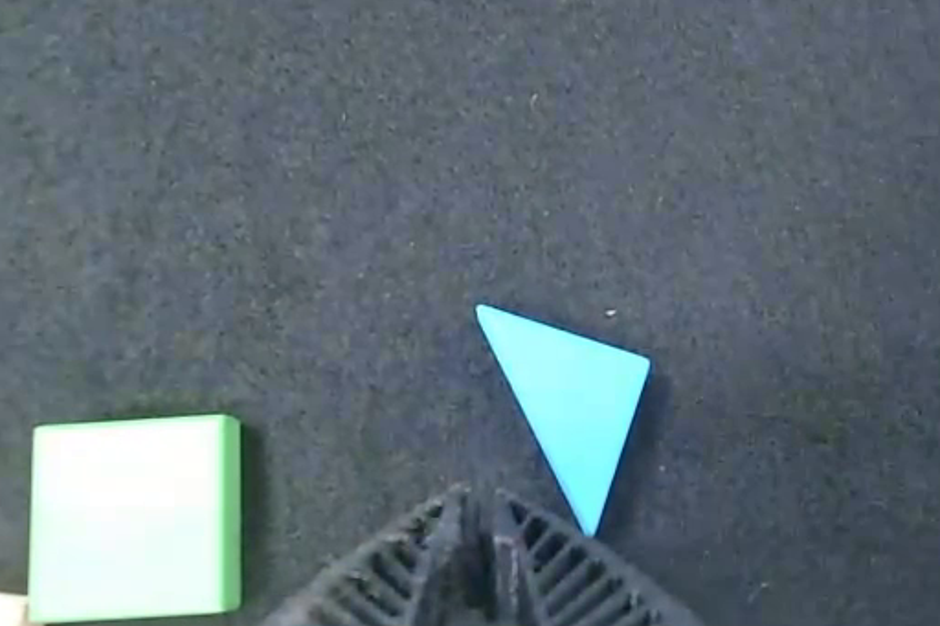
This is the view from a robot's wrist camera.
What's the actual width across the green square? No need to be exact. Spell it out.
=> four centimetres
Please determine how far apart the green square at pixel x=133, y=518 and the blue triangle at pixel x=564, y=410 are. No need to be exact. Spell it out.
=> eight centimetres
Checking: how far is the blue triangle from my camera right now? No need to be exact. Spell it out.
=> fifteen centimetres
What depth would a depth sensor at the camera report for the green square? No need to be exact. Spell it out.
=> fifteen centimetres
